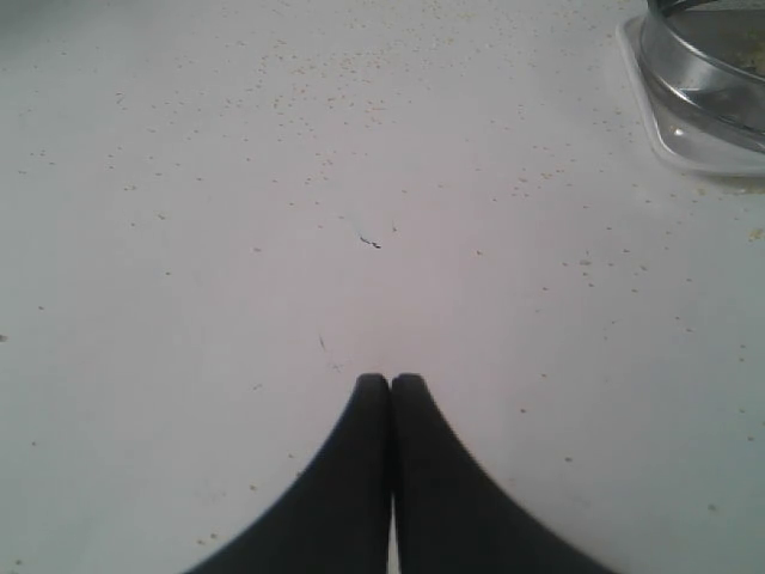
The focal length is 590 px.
Counting only the direction the gripper points, the tray at x=669, y=133 is ahead of the jaw tips by 27 centimeters.
For alignment with the tray at x=669, y=133, the direction of travel is right.
